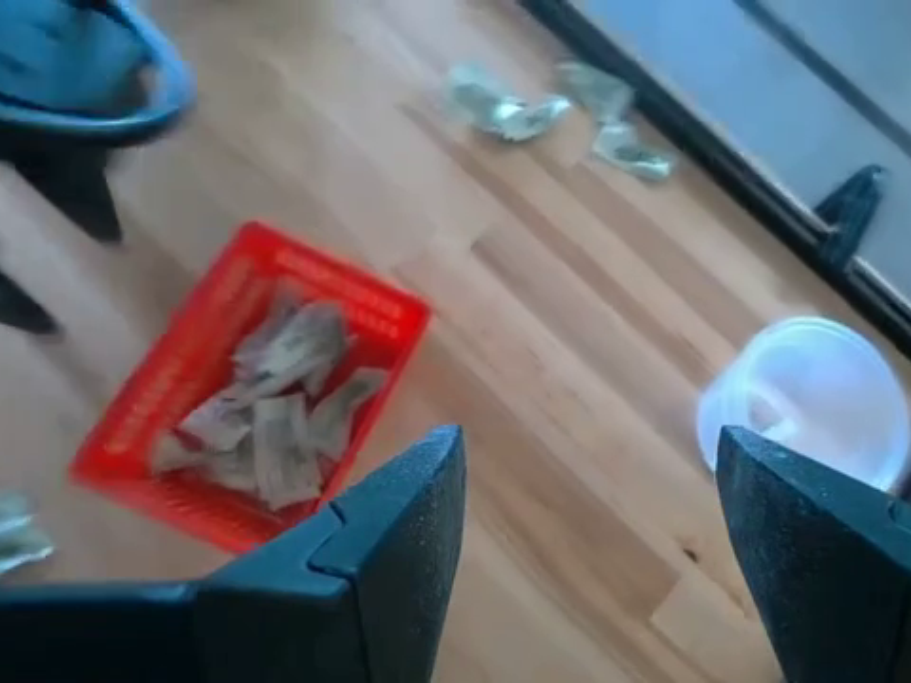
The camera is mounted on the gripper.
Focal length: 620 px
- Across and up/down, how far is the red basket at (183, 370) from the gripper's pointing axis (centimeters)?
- 20.3 centimeters to the left, 7.3 centimeters down
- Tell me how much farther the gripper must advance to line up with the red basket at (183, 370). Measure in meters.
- roughly 0.204 meters
